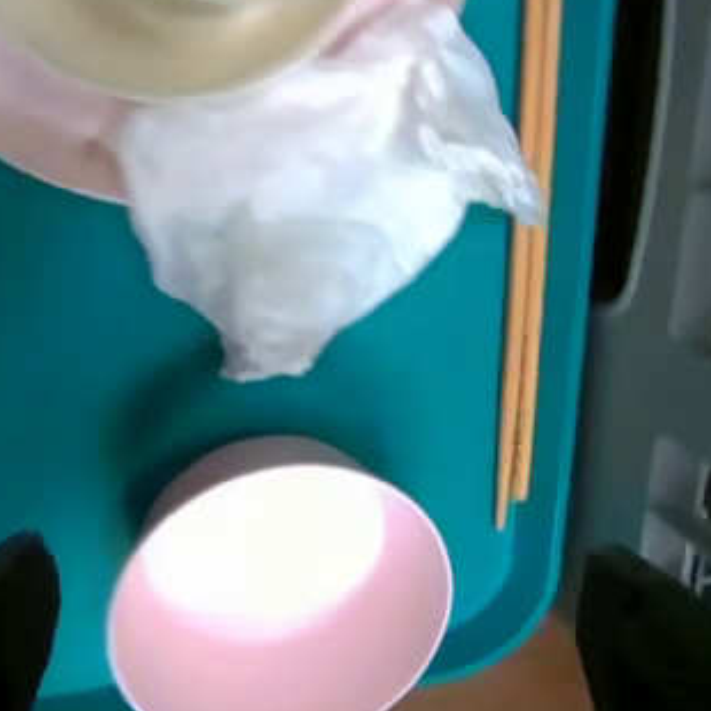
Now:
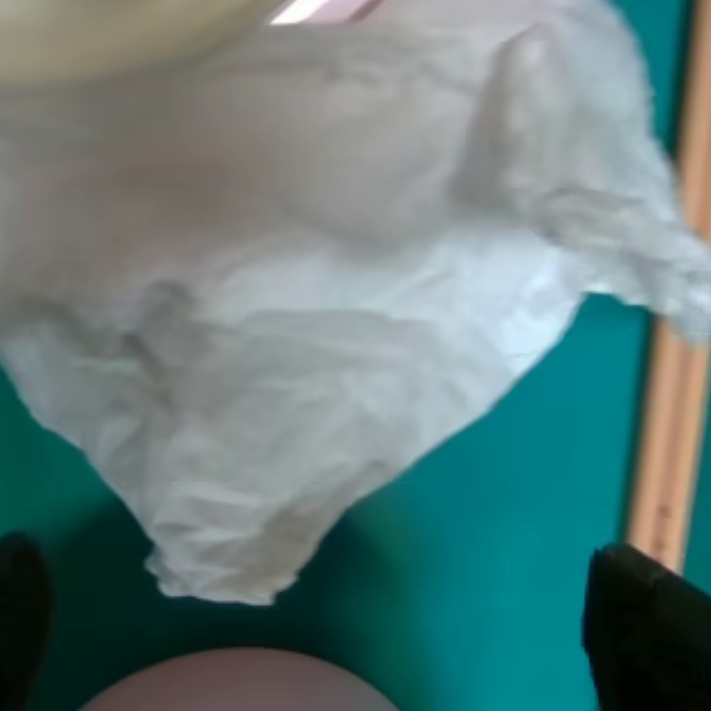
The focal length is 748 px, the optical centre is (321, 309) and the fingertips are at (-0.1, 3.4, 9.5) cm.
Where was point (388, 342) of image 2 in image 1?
[358, 234]
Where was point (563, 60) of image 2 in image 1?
[445, 71]
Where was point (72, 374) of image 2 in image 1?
[189, 251]
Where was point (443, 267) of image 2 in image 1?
[386, 191]
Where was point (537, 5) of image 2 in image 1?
[430, 42]
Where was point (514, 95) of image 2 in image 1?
[420, 90]
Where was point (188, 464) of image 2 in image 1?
[255, 298]
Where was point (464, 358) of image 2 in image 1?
[400, 245]
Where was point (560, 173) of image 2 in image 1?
[447, 131]
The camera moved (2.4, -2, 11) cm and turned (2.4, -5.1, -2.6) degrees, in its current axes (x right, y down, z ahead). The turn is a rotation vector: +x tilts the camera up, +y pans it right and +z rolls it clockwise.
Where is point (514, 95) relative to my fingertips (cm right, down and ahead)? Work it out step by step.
Same point in image 1: (420, 90)
Lens distortion: small, but the point shifts too little to triangulate reliably
Depth by eye ≈ 11.8 cm
Right of the camera = (x - centre x) × depth / focal length = (514 - 321) × 11.8 / 748 = 3.0 cm
Down from the camera = (y - centre y) × depth / focal length = (95 - 309) × 11.8 / 748 = -3.4 cm
From the fingertips = (right, down, depth) - fingertips = (3.0, -3.4, 11.8) - (-0.1, 3.4, 9.5) = (3.1, -6.8, 2.3) cm
Between the fingers? no
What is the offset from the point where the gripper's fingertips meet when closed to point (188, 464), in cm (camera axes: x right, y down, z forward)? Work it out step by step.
Same point in image 1: (255, 298)
Lens distortion: small
Without the rotation = (255, 298) rotated by (-2.4, 5.1, 2.6) degrees = (322, 328)
Shift in y = 328 - 464 = -136 px
Pixels from centre = 328 - 309 = 19 px
Depth = (focal length × move down - pixels from centre × move ahead) / shift = (748 × (-2) - 19 × 11) / (-136) = (-1496 - 209) / (-136) = -1705 / (-136) = 12.5 cm
Right of the camera = (x - centre x) × depth / focal length = (188 - 321) × 12.5 / 748 = -2.2 cm
Down from the camera = (y - centre y) × depth / focal length = (464 - 309) × 12.5 / 748 = 2.6 cm
From the fingertips = (right, down, depth) - fingertips = (-2.2, 2.6, 12.5) - (-0.1, 3.4, 9.5) = (-2.1, -0.8, 3.0) cm
Between the fingers? no
